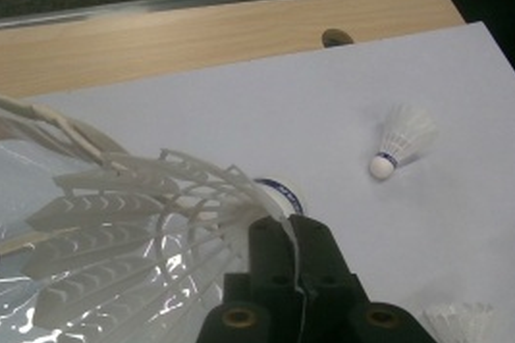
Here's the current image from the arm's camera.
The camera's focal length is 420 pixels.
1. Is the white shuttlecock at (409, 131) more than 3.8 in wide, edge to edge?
Nope
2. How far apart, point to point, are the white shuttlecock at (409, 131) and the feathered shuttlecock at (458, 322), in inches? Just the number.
8.1
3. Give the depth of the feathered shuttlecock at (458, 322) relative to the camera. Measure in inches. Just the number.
15.3
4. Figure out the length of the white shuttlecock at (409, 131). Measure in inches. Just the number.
3.2
